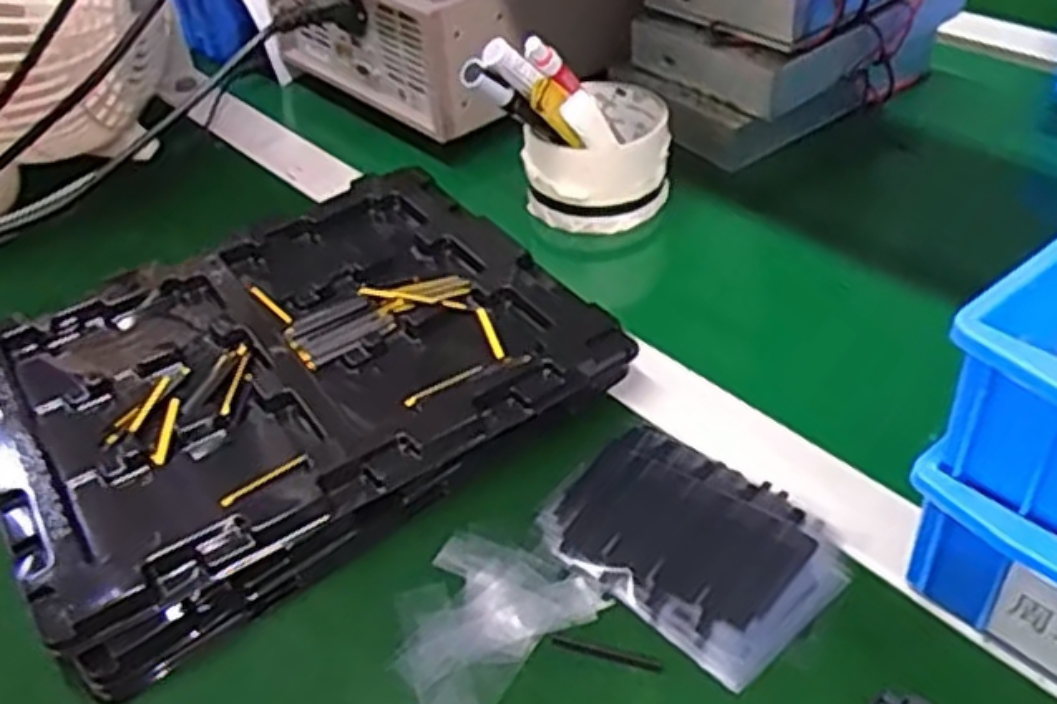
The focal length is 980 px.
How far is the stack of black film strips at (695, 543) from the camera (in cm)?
39.7
